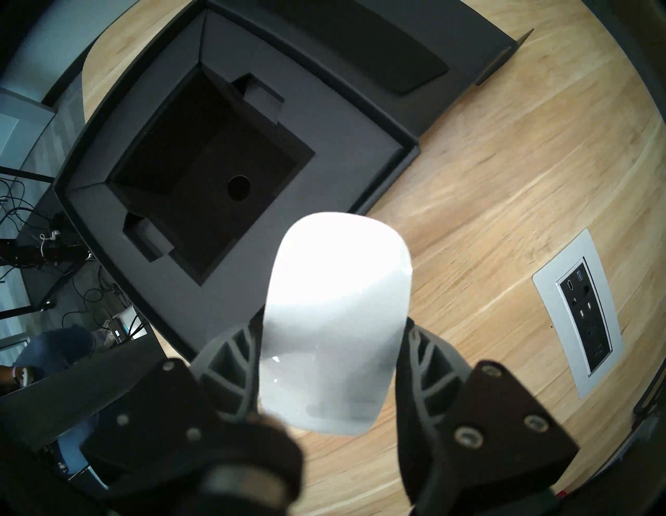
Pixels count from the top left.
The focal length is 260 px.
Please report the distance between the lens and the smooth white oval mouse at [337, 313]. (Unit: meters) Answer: ~0.103 meters
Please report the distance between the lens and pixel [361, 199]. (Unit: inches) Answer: ~6.3 inches
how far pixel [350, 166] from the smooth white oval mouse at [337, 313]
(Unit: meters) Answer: ~0.101 meters
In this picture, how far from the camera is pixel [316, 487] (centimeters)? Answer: ~32.0 centimeters
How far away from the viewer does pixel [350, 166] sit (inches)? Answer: ~6.4 inches
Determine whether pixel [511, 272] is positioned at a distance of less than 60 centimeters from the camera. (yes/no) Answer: yes
